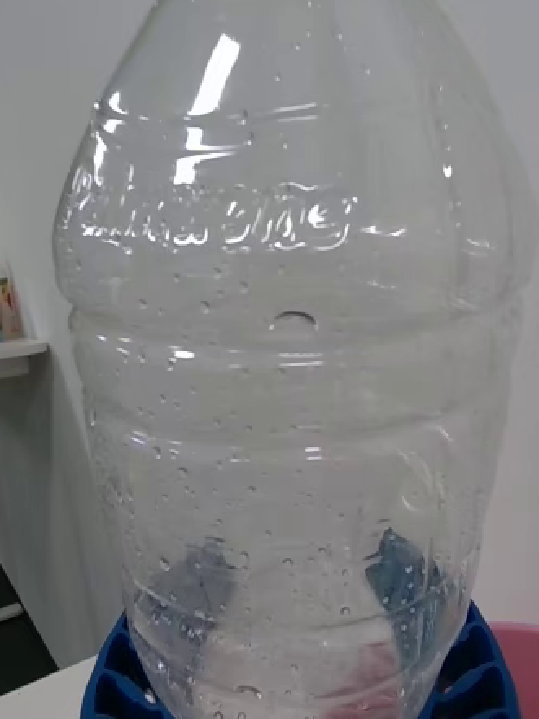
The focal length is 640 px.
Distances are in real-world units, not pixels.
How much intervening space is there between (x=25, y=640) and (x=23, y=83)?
1.957 metres

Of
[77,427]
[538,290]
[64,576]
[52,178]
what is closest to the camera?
[538,290]

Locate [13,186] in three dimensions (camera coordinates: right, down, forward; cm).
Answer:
(-53.6, -36.4, 137.7)

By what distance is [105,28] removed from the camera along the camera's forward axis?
828 millimetres

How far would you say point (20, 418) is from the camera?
1771mm

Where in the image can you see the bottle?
[297,381]

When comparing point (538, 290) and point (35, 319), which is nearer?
point (538, 290)

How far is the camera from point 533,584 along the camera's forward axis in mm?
396

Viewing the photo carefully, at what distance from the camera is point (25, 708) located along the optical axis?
2.126 feet

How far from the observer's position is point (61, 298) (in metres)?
1.216

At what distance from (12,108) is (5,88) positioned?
0.171ft

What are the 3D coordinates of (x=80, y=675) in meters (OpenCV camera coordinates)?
(-0.207, 0.347, 0.692)

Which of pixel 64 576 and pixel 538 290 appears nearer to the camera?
pixel 538 290

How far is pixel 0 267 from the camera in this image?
156.1 centimetres

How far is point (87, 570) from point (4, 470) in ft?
3.063

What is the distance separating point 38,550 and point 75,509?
64.9 cm

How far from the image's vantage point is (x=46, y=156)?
3.750 ft

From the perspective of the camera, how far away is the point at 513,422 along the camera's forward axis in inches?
15.39
